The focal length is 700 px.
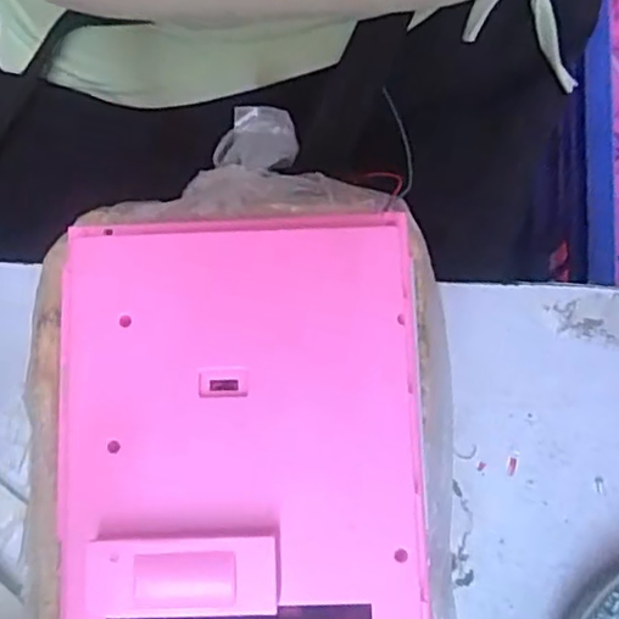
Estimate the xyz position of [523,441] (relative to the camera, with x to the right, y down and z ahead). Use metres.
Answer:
(0.090, 0.057, 0.301)

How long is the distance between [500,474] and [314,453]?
4.02 inches

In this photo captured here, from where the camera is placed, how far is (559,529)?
0.29m

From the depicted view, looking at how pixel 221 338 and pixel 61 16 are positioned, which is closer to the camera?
pixel 221 338

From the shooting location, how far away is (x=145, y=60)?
363mm

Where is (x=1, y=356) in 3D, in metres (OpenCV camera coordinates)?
(-0.136, 0.021, 0.302)

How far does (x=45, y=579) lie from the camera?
0.25 m

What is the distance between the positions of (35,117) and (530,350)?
0.892 ft

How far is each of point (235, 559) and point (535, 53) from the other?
0.33 metres

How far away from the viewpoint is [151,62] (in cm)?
36.3

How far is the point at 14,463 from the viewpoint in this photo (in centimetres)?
28.9

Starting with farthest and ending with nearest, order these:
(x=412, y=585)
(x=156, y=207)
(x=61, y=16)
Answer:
(x=61, y=16)
(x=156, y=207)
(x=412, y=585)

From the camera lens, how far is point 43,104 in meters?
0.37

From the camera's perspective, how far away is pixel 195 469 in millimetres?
236

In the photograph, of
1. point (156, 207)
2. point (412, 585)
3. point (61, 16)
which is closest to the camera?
point (412, 585)

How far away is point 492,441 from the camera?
30.0 centimetres

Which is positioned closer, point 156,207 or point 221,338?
point 221,338

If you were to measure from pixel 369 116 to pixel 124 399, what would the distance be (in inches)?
7.63

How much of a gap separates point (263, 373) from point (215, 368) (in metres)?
0.02

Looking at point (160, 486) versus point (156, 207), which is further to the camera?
point (156, 207)

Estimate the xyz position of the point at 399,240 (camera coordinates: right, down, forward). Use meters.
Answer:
(0.033, -0.025, 0.269)

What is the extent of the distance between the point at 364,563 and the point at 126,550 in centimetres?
7.9

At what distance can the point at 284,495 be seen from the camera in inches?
9.14
